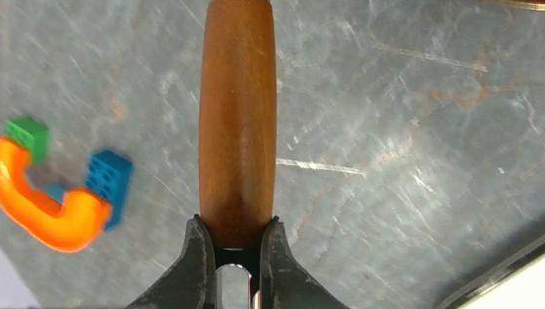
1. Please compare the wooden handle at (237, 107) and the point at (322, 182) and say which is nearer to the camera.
The wooden handle at (237, 107)
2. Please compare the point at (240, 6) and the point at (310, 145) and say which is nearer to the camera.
The point at (240, 6)
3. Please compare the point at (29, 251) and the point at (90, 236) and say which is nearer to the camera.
The point at (90, 236)
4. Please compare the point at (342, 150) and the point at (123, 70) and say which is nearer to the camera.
The point at (342, 150)
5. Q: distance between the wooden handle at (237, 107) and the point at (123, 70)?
Roughly 9.2 inches
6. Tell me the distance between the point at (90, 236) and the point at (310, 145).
Roughly 7.9 inches
